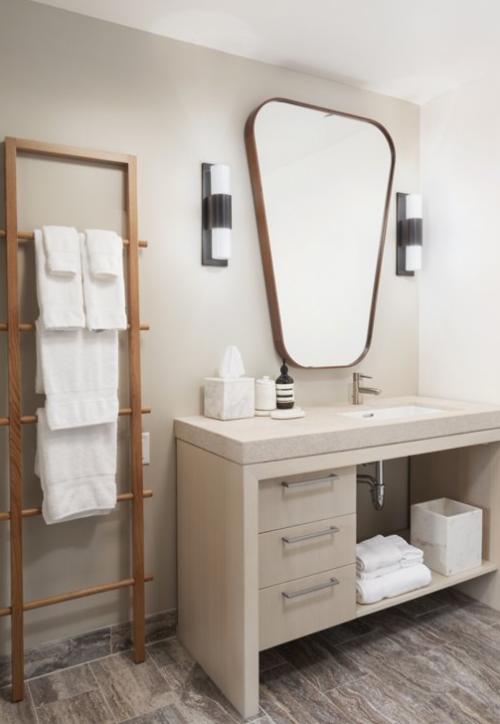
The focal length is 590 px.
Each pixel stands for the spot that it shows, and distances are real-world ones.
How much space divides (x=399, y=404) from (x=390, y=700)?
122 cm

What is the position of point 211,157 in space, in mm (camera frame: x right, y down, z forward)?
(-157, -831, 2348)

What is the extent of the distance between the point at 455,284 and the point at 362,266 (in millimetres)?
466

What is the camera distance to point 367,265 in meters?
2.74

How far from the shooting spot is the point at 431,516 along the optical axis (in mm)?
2448

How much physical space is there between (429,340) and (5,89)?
2.15 metres

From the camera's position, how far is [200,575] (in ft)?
6.91

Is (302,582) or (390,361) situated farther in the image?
(390,361)

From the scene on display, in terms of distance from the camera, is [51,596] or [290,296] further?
[290,296]

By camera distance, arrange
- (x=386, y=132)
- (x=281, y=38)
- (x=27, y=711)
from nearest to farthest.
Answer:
(x=27, y=711)
(x=281, y=38)
(x=386, y=132)

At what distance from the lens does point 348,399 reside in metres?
2.77

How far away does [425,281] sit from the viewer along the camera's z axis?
2940 millimetres

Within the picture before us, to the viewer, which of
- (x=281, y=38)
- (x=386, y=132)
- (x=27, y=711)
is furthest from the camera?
(x=386, y=132)

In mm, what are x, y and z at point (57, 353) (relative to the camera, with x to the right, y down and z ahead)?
(-628, -29, 1924)

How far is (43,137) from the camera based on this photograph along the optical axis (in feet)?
6.67

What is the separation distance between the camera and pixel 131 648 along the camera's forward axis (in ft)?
7.33

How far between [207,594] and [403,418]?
951 millimetres

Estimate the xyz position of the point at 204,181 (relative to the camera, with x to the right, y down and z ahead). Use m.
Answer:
(-0.18, -0.72, 2.32)

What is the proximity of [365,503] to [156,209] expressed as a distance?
5.42 ft

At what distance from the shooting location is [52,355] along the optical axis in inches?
75.4

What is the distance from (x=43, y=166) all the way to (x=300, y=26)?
3.60 ft

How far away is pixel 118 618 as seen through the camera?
7.35ft
